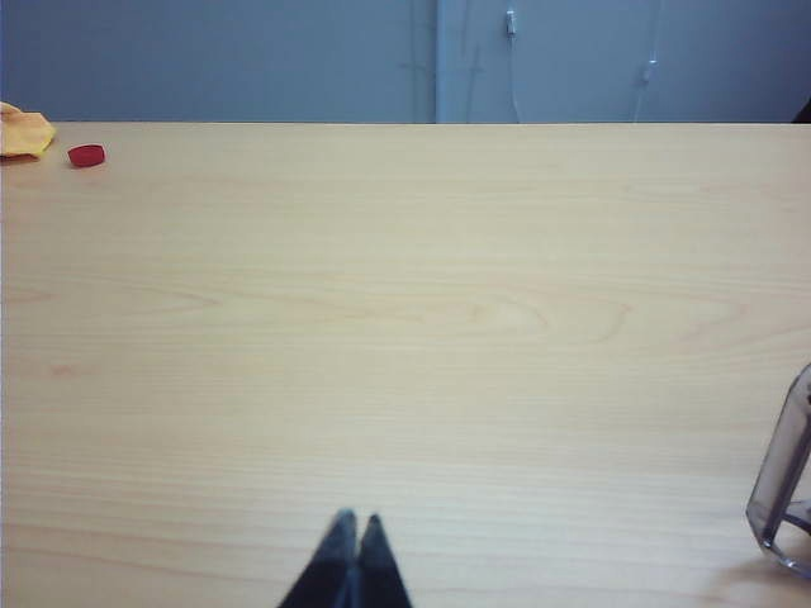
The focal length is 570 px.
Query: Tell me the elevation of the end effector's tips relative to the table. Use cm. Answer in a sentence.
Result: The tips are 12.8 cm up.
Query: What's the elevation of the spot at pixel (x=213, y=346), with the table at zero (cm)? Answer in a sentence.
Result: Its height is 0.0 cm.
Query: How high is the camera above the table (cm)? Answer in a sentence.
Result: It's 21.4 cm up.
